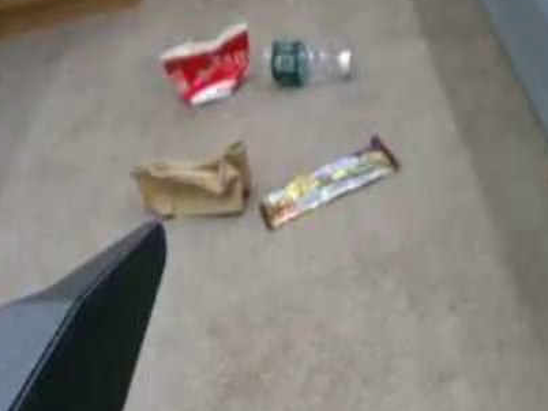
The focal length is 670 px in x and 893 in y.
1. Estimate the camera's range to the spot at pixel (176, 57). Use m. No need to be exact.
The range from the camera to the spot at pixel (176, 57) is 1.28 m.
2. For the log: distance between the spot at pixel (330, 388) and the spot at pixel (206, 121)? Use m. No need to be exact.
The direct distance between the spot at pixel (330, 388) and the spot at pixel (206, 121) works out to 0.60 m.
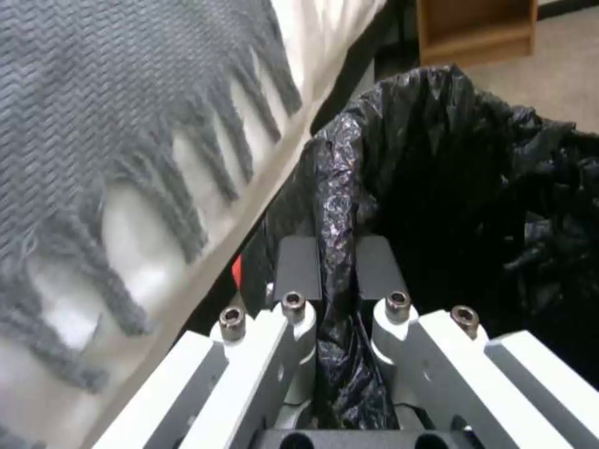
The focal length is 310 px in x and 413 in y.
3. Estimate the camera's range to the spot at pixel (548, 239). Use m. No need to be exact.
The range from the camera to the spot at pixel (548, 239) is 0.20 m.
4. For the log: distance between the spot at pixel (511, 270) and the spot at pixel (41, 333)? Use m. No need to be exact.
The direct distance between the spot at pixel (511, 270) and the spot at pixel (41, 333) works out to 0.32 m.
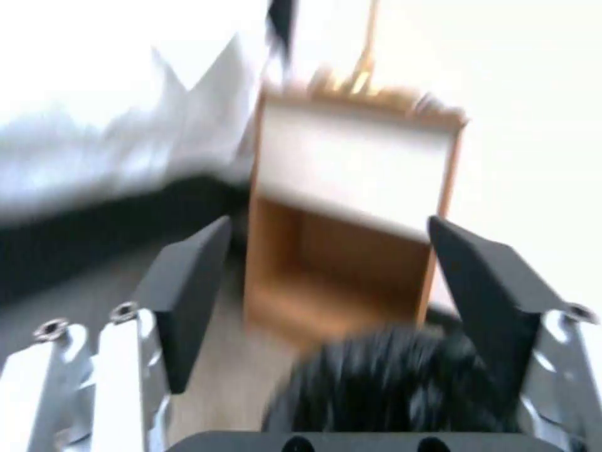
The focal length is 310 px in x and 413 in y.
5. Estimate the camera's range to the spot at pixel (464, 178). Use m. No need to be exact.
The range from the camera to the spot at pixel (464, 178) is 0.81 m.
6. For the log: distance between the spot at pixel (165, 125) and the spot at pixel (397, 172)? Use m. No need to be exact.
The direct distance between the spot at pixel (165, 125) and the spot at pixel (397, 172) works out to 0.39 m.
